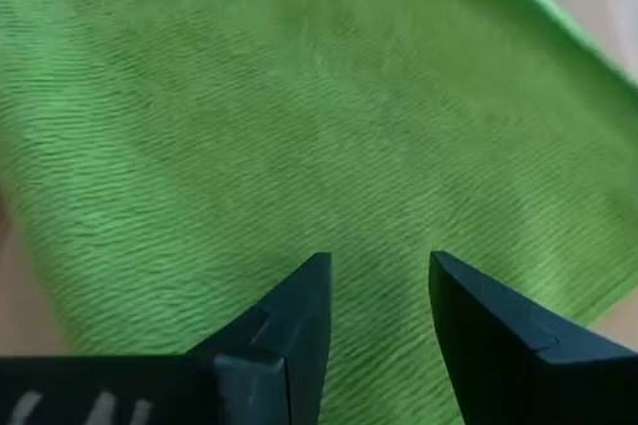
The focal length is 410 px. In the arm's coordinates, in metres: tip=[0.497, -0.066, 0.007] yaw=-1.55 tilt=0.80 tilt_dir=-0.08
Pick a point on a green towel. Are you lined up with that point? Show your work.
Green towel: at (250, 116)
Where the gripper would land if lowered vertically: (379, 277)
Gap right in the picture: about -0.041 m
Gap up in the picture: about 0.050 m
Picture right, in the arm's axes = (cos(yaw), sin(yaw)) = (cos(-1.55), sin(-1.55)) = (0.021, -1.000)
Picture up, in the arm's axes = (-sin(yaw), cos(yaw)) = (1.000, 0.021)
Move = gap right * picture right + gap up * picture up = -0.041 * (0.021, -1.000) + 0.050 * (1.000, 0.021) = (0.049, 0.042) m
New position = tip + move = (0.497, -0.066) + (0.049, 0.042) = (0.546, -0.024) m
Length of the move = sqrt(0.049^2 + 0.042^2) = 0.065 m
Lined up (within 0.02 m)? 0.065 >= 0.02, so no
